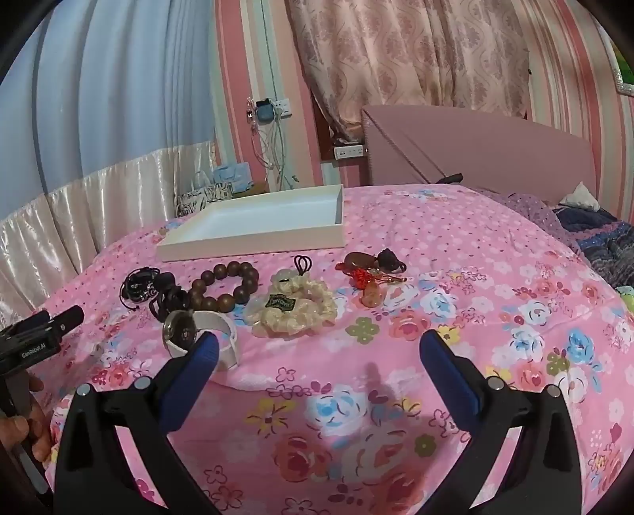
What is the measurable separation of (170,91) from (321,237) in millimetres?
877

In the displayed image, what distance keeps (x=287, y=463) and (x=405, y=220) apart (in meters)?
0.36

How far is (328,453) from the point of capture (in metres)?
0.11

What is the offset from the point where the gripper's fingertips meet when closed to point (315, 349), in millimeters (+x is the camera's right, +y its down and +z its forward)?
(-3, 34, 55)

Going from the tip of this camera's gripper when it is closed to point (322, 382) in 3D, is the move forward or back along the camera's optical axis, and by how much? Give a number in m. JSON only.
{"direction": "forward", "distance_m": 0.028}

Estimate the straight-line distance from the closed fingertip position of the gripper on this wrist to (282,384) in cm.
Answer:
6.7

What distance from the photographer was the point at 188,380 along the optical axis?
0.07m

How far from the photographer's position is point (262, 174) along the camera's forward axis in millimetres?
1229

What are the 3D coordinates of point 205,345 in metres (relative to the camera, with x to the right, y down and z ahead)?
(-0.047, 0.036, 0.090)

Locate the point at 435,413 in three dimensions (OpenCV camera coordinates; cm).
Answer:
(7.4, 9.6, 11.8)

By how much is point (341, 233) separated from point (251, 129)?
108.5 centimetres

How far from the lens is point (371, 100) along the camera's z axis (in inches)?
39.18

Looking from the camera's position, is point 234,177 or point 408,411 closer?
point 408,411

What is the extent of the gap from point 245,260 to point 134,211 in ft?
2.08

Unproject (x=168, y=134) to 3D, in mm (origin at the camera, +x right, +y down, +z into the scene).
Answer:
(-538, -455, 673)

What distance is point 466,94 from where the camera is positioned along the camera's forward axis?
910 mm

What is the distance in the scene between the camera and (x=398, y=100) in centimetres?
99.7

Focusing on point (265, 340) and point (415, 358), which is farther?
point (265, 340)

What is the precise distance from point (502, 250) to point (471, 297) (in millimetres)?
125

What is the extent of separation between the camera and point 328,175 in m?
1.22

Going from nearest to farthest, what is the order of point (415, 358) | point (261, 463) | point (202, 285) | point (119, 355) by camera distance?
point (261, 463) → point (415, 358) → point (119, 355) → point (202, 285)

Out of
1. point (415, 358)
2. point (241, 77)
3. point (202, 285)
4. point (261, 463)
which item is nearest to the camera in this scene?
point (261, 463)

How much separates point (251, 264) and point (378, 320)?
17.8cm

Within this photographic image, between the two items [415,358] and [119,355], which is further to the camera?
[119,355]

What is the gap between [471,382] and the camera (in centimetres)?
6.3

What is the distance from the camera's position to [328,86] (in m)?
0.93

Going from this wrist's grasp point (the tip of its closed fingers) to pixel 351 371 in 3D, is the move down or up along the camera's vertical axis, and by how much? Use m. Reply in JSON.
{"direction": "down", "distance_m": 0.044}
